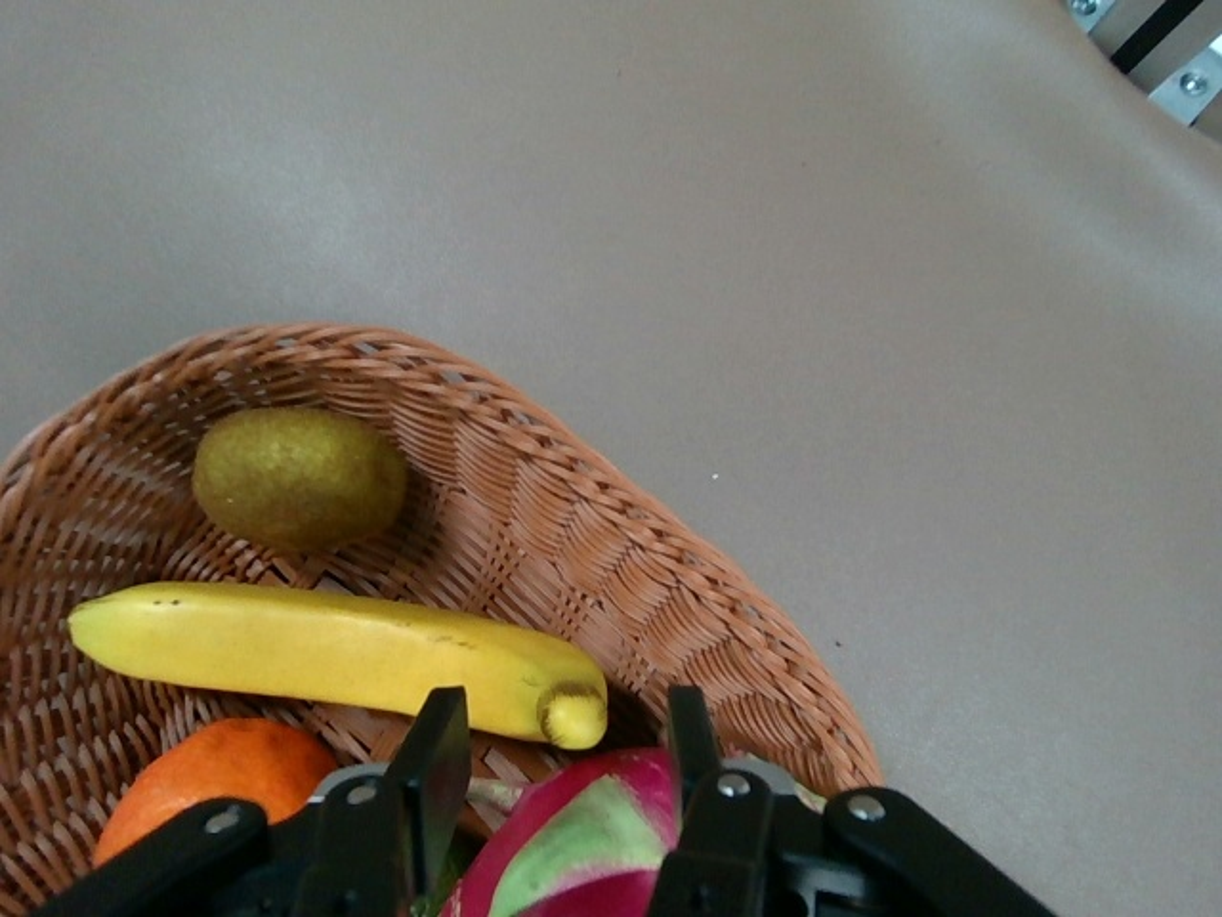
Give your best guess for how wide the banana at <277, 640> is. Tell me briefly. -> Roughly 36 millimetres.
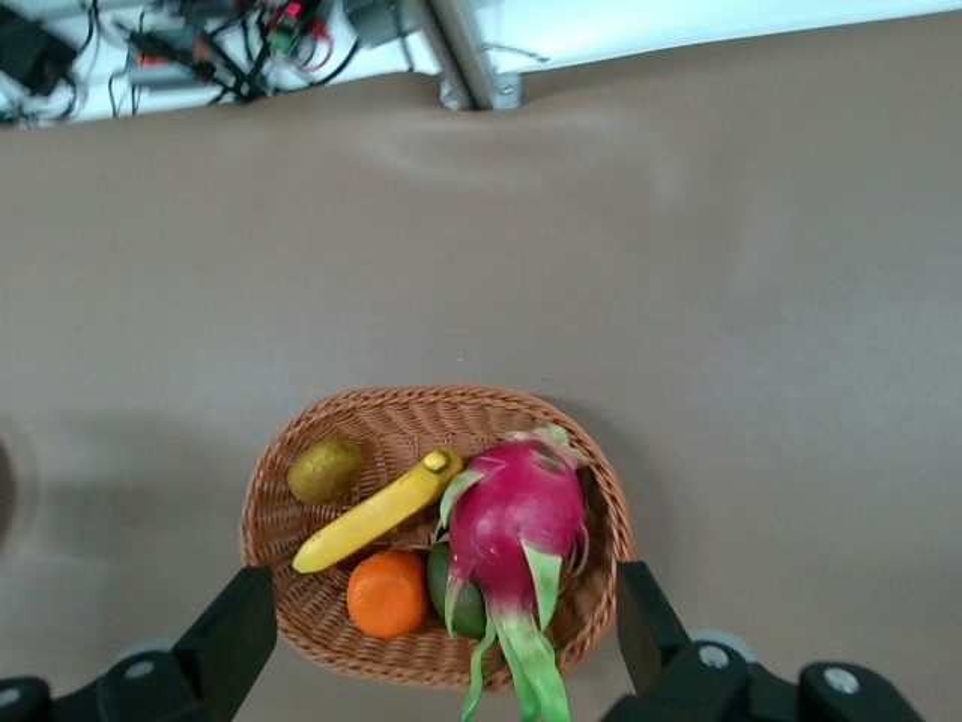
Give your best guess for how wide the yellow banana at <426, 482> is. Tell me briefly. -> Roughly 33 millimetres.
